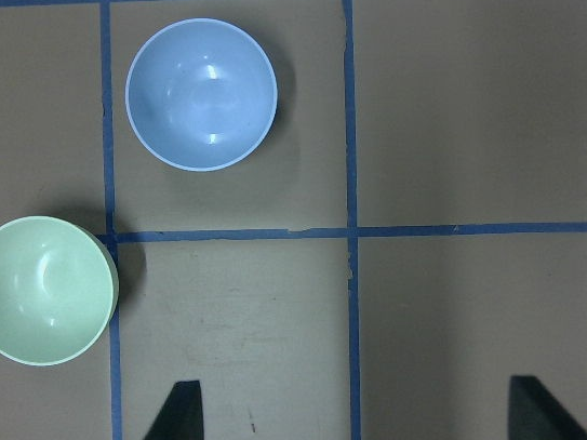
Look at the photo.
the spot at (503, 49) camera distance ... 0.481 m
the spot at (143, 232) camera distance ... 0.512 m
the spot at (239, 184) camera distance ... 0.502 m
the spot at (452, 214) camera distance ... 0.491 m
the spot at (579, 183) camera distance ... 0.482 m
